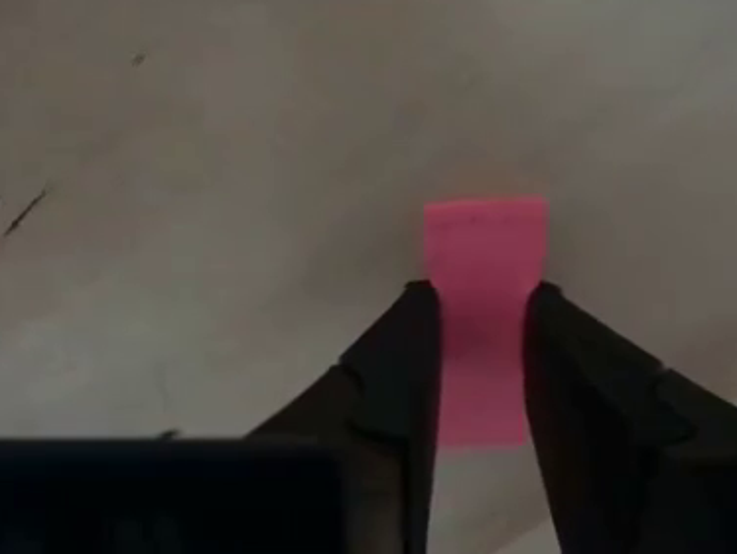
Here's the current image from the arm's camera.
fingers to the pink eraser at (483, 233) how far
(Unit: cm) Answer: 1.6cm
